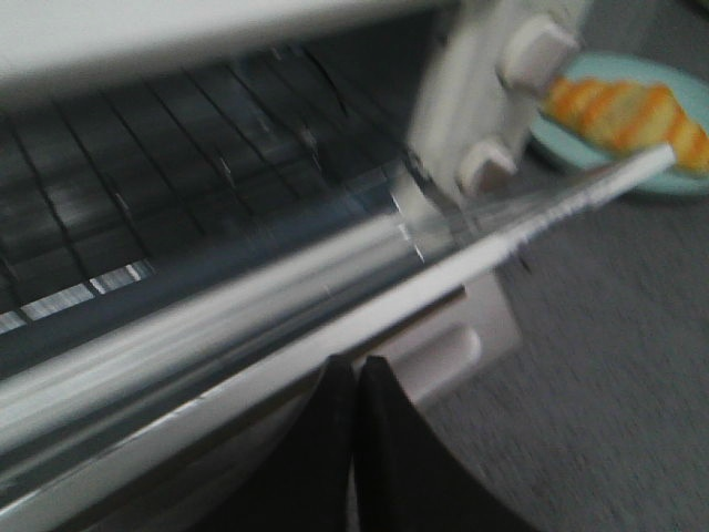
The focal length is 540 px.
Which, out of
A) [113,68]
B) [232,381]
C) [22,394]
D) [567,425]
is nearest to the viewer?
[113,68]

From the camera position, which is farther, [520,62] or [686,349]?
[686,349]

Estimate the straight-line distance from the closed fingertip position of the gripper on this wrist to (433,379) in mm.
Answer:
158

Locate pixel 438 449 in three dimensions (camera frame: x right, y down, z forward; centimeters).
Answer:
(1.2, 3.0, 7.9)

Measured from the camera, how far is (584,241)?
33.4 centimetres

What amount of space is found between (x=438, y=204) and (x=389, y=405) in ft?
0.662

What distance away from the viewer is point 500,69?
9.54 inches

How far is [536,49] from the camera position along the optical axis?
9.56 inches

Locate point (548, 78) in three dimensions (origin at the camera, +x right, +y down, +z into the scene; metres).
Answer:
(0.092, -0.079, 0.261)

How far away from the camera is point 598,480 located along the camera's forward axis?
24.4cm

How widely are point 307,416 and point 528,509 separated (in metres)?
0.188

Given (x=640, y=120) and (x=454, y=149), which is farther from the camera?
(x=640, y=120)

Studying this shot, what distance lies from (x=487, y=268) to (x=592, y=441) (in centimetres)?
12.4

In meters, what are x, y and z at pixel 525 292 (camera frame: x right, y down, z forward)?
(0.095, 0.027, 0.305)

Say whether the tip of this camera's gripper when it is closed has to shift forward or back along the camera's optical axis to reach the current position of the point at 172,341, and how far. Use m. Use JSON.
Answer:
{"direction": "forward", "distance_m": 0.108}

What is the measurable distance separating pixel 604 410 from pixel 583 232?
4.55 inches

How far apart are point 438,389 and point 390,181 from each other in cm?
11.0

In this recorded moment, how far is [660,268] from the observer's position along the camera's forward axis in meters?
0.325

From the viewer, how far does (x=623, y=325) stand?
29.7cm

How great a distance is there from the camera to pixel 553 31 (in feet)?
0.782

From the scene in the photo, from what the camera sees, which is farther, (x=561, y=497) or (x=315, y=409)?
(x=561, y=497)

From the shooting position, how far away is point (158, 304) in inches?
9.53

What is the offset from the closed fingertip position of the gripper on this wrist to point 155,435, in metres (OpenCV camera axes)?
(-0.052, 0.017, 0.027)

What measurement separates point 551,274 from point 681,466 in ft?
0.365

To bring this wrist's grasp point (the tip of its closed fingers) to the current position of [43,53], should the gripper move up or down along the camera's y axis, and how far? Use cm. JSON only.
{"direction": "up", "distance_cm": 7.3}

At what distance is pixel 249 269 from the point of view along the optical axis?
0.252m

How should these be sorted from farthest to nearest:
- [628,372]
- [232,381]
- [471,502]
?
[628,372], [232,381], [471,502]
